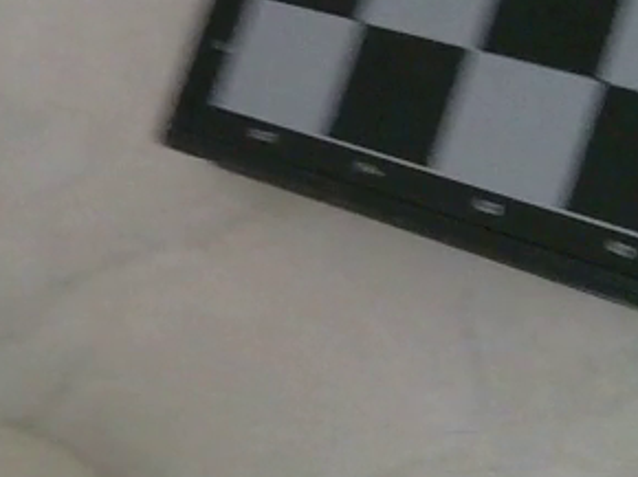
Comparing point (x=130, y=209) and point (x=408, y=420), the more distant object is point (x=130, y=209).
The scene depth at point (x=590, y=163) is 25.2 centimeters.
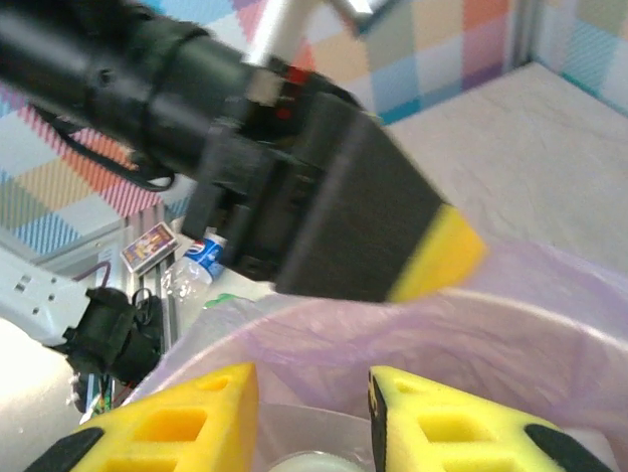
Comparing point (x=68, y=179) and point (x=611, y=136), the more distant object is point (x=68, y=179).
The scene depth at point (x=374, y=161) is 10.7 centimeters.
